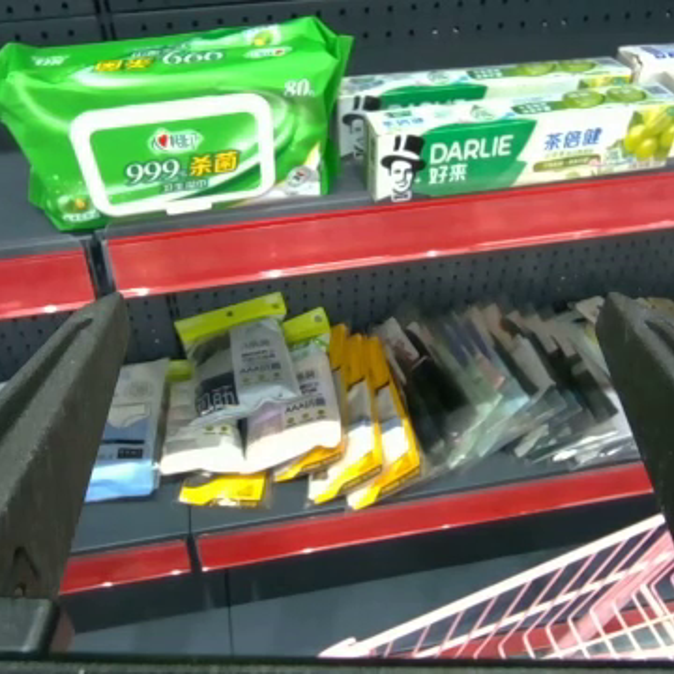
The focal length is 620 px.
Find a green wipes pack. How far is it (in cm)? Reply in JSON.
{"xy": [165, 122], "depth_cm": 37.4}
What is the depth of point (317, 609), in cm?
106.4
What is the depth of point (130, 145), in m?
0.378
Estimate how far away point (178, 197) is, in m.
0.413
